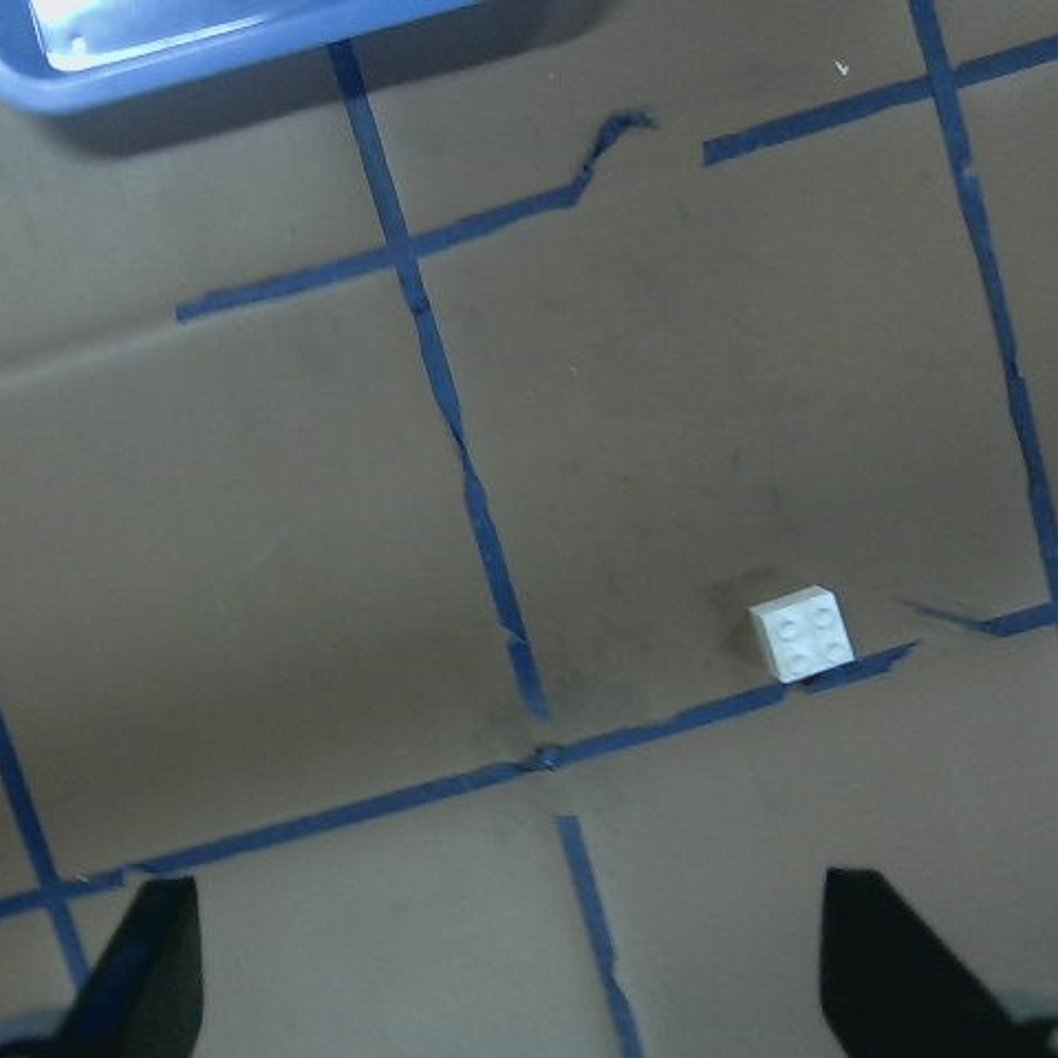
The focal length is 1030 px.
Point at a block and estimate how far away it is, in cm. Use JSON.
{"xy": [801, 627], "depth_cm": 44.0}
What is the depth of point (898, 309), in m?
0.445
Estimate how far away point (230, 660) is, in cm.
46.5
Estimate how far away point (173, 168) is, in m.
0.440
